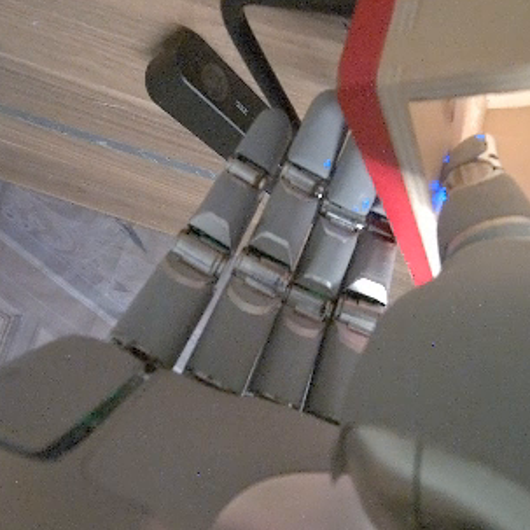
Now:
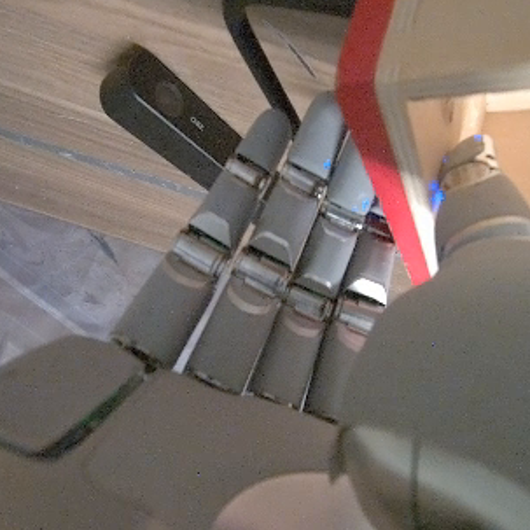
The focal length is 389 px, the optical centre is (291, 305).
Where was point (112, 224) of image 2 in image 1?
[142, 213]
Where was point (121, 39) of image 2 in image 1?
[168, 22]
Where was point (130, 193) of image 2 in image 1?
[162, 181]
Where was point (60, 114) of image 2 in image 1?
[99, 101]
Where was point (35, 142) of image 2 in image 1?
[72, 130]
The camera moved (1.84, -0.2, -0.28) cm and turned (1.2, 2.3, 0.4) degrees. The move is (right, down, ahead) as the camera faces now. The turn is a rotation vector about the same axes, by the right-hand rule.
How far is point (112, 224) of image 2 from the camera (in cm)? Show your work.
Same point in image 1: (142, 213)
Lens distortion: small, but non-square pixels can throw off triangulation
Depth ≈ 57.2 cm
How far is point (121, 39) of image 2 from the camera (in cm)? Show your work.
Same point in image 1: (168, 22)
Lens distortion: small, but non-square pixels can throw off triangulation
Depth ≈ 22.7 cm
